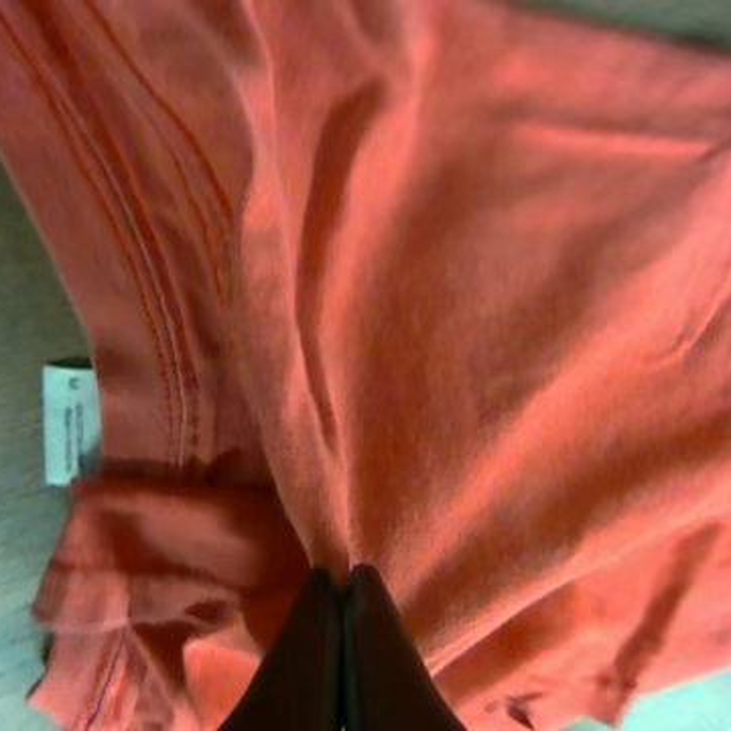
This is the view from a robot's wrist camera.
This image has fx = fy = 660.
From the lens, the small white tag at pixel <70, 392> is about 16 centimeters away.
